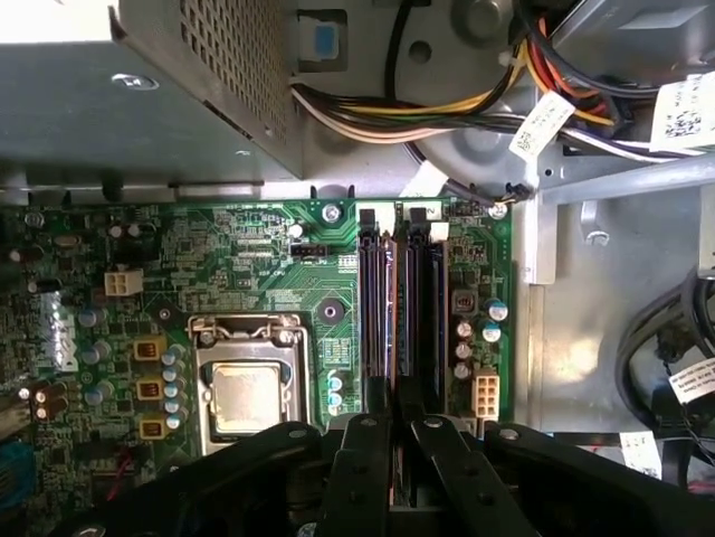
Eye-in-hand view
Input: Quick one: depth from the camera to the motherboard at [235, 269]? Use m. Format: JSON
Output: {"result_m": 0.196}
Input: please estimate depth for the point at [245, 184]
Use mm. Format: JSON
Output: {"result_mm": 198}
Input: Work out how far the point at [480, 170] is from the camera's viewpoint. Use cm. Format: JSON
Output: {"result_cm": 20.0}
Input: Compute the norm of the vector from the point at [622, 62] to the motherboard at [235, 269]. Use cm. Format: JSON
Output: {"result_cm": 17.4}
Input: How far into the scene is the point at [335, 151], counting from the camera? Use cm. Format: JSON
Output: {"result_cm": 19.9}
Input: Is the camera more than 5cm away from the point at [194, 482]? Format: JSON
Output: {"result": true}
